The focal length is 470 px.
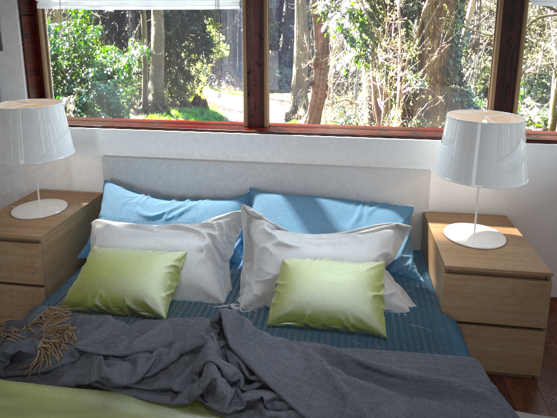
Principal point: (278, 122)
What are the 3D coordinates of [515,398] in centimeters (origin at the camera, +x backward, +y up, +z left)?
(-196, -114, -98)

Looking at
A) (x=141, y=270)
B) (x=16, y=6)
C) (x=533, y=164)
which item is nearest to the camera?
(x=141, y=270)

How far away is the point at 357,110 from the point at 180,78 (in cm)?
105

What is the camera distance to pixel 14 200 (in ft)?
9.78

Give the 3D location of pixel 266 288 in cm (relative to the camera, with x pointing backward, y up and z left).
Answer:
(-205, -71, 5)

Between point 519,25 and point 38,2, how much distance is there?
106 inches

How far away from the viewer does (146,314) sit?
1971 mm

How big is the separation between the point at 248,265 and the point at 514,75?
1700 millimetres

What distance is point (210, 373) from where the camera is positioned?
1397 mm

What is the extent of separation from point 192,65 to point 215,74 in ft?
0.47

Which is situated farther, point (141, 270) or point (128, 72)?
point (128, 72)

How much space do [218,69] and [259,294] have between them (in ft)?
4.27

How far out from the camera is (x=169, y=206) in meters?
2.56

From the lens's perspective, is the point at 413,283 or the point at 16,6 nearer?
the point at 413,283

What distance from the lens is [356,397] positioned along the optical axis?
54.1 inches

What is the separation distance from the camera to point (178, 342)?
5.37 feet

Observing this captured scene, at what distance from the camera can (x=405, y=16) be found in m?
2.55

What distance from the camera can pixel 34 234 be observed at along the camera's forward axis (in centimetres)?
229

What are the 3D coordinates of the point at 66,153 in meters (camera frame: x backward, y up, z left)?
(-2.49, -0.16, 1.11)

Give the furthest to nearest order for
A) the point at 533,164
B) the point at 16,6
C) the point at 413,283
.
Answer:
the point at 16,6, the point at 533,164, the point at 413,283

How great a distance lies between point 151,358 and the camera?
1557mm

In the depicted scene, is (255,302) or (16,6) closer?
(255,302)

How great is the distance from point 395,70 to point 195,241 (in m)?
1.39
